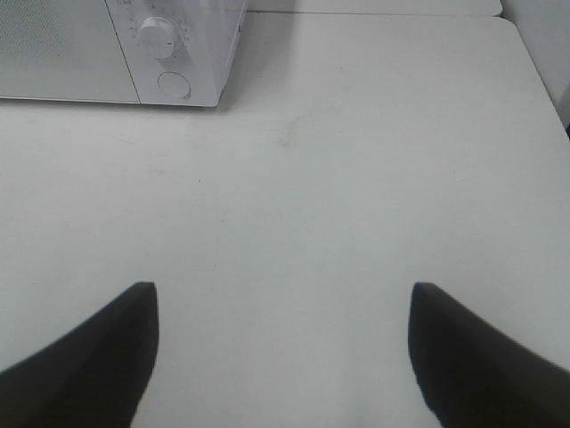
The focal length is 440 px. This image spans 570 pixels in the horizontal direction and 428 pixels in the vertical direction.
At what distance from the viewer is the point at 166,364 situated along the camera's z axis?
0.347 m

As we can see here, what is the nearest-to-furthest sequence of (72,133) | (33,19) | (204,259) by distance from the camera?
(204,259) → (33,19) → (72,133)

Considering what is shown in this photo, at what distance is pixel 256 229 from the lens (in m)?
0.424

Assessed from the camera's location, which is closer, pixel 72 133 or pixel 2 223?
pixel 2 223

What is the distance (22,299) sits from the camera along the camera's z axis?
1.259 feet

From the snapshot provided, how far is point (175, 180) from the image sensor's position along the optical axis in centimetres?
46.6

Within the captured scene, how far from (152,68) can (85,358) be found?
0.449m

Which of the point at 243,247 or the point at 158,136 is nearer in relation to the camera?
the point at 243,247

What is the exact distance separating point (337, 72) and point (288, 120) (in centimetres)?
11.3

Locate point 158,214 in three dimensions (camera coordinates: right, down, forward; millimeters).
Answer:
(-125, 17, 438)

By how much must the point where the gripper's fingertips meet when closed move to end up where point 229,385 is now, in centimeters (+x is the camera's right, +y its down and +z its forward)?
(-4.2, 11.0, 21.5)

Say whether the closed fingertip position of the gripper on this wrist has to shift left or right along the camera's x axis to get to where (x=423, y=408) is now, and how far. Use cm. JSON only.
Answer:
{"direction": "right", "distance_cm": 9.9}

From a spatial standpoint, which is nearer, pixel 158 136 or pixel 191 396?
pixel 191 396

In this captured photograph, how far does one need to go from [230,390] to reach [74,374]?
284 millimetres

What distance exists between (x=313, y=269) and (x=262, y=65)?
313 millimetres

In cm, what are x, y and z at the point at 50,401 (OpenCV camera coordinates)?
(-3.4, 3.0, 6.5)

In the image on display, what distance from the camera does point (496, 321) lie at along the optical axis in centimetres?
36.2

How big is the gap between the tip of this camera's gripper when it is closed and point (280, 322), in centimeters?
25.5

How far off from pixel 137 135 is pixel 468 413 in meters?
0.482

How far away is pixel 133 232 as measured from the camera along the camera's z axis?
426 mm

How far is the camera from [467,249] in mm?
406

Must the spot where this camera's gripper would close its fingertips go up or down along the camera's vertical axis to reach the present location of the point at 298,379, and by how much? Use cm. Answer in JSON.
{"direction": "down", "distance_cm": 10.6}

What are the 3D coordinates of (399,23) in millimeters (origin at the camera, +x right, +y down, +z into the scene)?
(166, -251, 649)

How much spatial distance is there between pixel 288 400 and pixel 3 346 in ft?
0.758

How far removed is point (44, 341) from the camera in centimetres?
36.0

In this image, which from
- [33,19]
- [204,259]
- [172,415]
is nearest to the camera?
[172,415]

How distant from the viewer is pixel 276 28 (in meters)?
0.647
